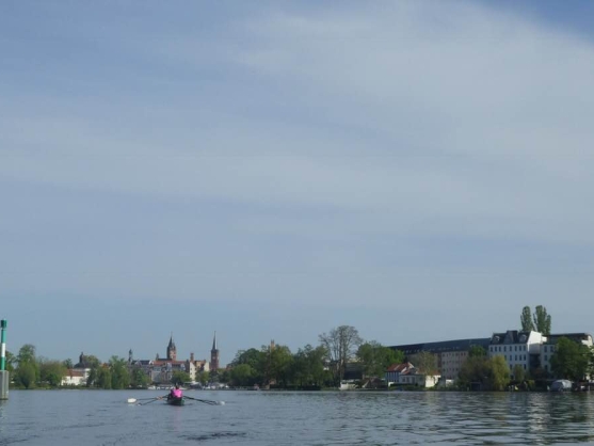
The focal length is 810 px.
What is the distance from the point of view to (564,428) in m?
45.5

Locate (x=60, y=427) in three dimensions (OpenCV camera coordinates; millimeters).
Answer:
(-14410, 12433, 49490)

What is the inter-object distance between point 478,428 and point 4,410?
43828 millimetres

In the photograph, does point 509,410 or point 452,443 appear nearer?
point 452,443

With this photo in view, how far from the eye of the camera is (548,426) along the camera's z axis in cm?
4726

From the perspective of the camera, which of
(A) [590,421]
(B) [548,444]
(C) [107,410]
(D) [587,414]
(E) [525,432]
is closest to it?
(B) [548,444]

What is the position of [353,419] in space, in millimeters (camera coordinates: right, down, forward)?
(3859, 13443, 55685)

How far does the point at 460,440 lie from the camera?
38.4 meters

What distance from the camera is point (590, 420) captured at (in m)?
52.5

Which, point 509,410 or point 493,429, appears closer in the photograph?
point 493,429

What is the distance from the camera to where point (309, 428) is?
156 ft

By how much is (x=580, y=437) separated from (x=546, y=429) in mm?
5685

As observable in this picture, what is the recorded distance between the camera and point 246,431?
45.7 m

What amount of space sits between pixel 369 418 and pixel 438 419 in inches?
195

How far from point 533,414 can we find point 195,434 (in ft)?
93.2

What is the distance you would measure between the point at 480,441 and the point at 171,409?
43.8 meters

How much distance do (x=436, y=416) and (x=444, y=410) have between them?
1123cm

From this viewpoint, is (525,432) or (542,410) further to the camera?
(542,410)

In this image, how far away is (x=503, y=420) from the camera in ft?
172

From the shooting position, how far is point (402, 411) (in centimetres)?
6950

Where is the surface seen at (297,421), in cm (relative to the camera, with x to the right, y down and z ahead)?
(0, 1321, 5409)

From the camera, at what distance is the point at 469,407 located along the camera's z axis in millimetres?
75616

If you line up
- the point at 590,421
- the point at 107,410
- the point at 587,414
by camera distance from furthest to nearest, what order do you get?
the point at 107,410, the point at 587,414, the point at 590,421
